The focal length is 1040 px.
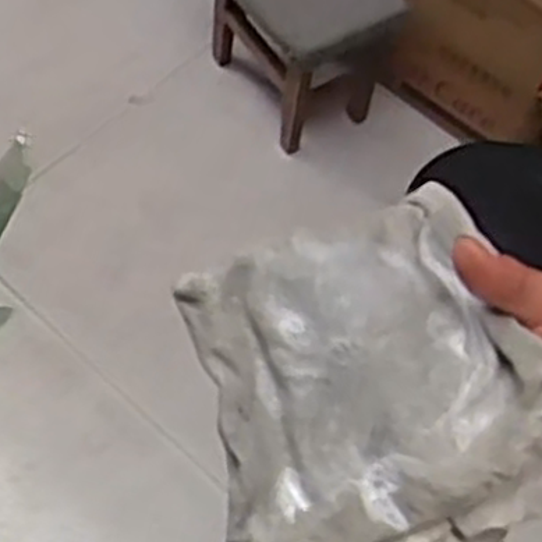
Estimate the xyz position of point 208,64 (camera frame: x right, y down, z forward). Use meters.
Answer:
(-0.122, -0.390, 2.007)

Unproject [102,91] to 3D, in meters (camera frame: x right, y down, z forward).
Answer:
(-0.326, -0.344, 2.008)

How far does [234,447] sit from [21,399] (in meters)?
1.241

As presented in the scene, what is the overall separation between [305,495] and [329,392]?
0.046 meters

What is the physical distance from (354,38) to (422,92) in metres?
0.224

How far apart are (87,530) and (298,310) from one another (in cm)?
119.2

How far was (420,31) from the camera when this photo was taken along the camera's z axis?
5.729 feet

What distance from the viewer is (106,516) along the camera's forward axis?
1552 mm

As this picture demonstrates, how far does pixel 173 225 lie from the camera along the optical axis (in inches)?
70.18

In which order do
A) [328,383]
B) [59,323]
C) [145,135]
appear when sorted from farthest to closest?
1. [145,135]
2. [59,323]
3. [328,383]

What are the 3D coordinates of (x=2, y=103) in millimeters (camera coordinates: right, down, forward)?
(-508, -315, 1950)

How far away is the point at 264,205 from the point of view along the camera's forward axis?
1.896 m

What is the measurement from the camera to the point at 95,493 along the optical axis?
5.130 feet

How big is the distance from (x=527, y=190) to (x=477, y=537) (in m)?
1.317

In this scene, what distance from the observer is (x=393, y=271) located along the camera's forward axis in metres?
0.469

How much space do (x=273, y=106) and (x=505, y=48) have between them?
44.3cm

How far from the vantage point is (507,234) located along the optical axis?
1.727m

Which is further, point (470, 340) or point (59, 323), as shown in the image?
point (59, 323)

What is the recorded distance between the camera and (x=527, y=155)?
1693 millimetres

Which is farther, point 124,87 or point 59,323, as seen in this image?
point 124,87

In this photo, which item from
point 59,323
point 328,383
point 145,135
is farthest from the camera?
point 145,135

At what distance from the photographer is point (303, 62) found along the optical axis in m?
1.708
